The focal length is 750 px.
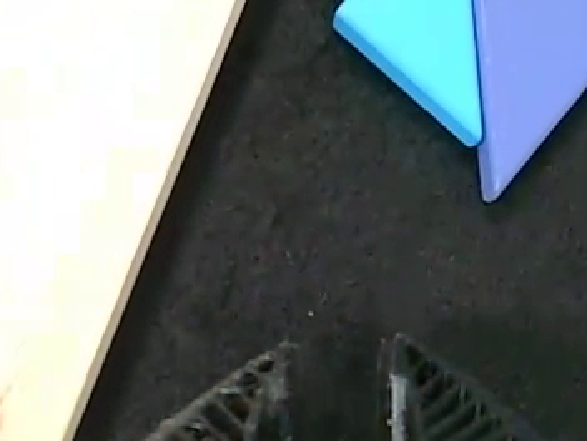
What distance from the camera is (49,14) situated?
0.482 feet

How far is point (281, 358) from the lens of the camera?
13.2 centimetres

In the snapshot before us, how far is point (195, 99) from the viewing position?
0.144 m

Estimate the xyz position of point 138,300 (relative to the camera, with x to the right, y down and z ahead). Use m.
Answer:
(-0.028, 0.015, 0.142)

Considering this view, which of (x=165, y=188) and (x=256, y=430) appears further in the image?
(x=165, y=188)

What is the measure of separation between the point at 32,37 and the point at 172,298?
0.053 m

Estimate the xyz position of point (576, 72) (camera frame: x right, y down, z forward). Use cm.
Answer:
(5.3, -2.8, 13.9)

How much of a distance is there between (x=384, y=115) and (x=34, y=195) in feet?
0.216

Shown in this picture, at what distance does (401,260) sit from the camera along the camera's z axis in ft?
0.470

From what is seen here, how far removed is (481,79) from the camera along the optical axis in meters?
0.138

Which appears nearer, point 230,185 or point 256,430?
point 256,430

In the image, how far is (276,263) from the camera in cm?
14.3

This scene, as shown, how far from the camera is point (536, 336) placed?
142mm

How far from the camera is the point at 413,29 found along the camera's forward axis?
13.9cm

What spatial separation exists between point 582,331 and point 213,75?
8.7 cm

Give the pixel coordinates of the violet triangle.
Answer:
(572, 5)

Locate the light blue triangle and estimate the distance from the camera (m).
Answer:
[421,15], 0.139 m

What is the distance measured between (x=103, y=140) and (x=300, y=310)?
47mm
